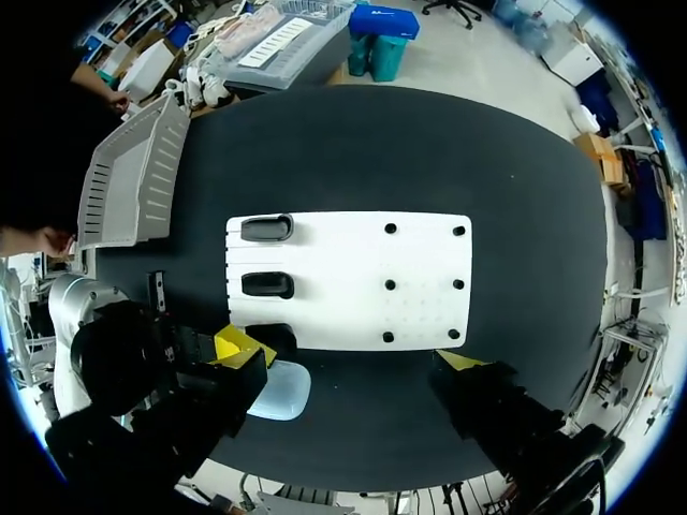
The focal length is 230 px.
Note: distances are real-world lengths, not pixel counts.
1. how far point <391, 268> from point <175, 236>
about 31.7 centimetres
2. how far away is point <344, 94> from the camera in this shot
about 24.1 centimetres
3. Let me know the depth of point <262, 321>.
about 25.9 centimetres
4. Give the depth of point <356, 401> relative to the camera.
about 26.6 centimetres
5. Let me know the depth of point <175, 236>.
about 27.1 centimetres
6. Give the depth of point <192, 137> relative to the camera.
about 26.1 centimetres
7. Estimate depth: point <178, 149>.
about 25.5 centimetres
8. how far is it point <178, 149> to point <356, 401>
about 47.4 centimetres
